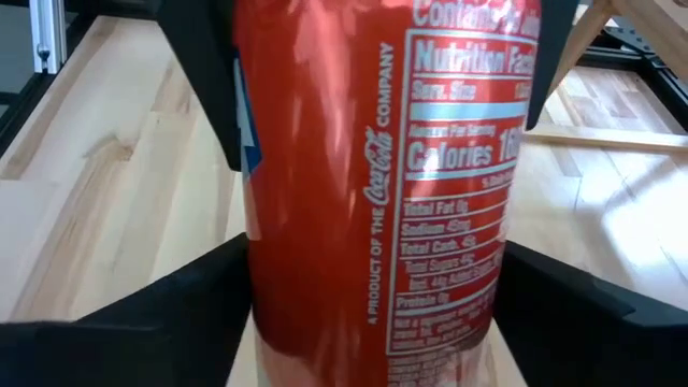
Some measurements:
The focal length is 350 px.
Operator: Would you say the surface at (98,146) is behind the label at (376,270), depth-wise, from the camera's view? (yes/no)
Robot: Yes.
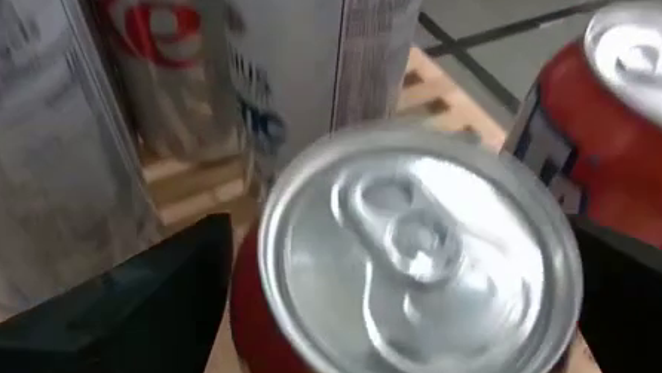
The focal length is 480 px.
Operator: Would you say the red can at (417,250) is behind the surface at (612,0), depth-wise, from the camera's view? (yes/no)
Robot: No.
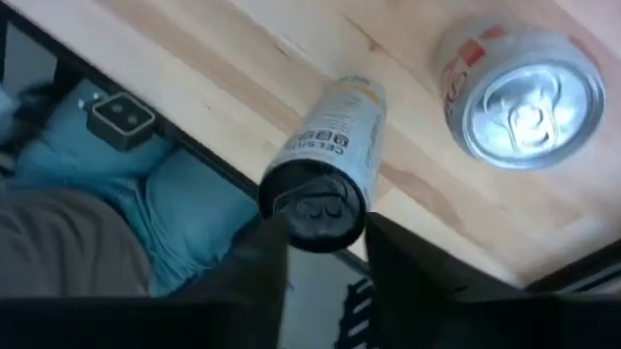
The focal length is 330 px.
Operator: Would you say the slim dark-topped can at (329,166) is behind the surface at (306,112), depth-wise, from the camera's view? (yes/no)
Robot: No.
